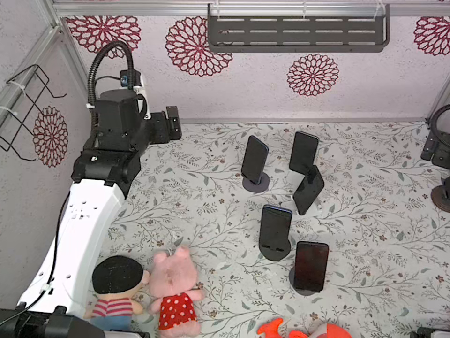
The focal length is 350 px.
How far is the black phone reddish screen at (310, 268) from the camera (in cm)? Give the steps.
Physical span ≈ 7.9 cm
Opposite edges: (293, 264), (327, 272)
Span in the image = √((327 - 293)² + (272 - 264)²) = 35 px
Depth = focal length × physical span / span in the image = 350 × 7.9 / 35 = 79.0 cm
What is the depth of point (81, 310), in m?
0.429
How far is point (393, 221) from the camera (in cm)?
99.4
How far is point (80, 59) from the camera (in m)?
1.070
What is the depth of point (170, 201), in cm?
102.9
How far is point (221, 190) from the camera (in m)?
1.059
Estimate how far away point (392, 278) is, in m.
0.885
